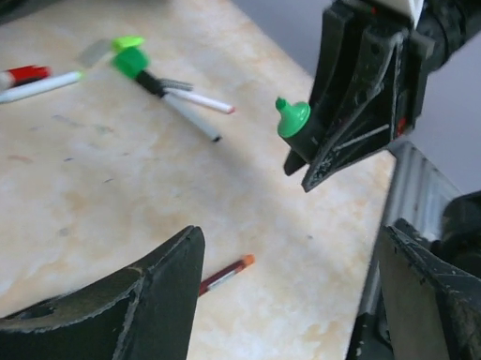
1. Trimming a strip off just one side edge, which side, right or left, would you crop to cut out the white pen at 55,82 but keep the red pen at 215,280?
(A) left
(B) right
(A) left
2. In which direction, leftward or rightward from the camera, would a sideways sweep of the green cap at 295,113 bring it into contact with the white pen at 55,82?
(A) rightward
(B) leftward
(B) leftward
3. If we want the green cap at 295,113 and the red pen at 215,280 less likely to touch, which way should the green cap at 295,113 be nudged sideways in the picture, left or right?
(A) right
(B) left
(A) right
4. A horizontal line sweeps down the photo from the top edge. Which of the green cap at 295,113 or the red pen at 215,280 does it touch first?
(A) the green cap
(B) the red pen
(A) the green cap
